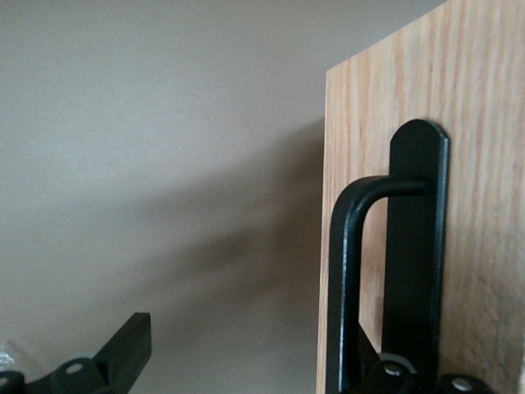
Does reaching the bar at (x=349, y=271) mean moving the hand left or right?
Right.
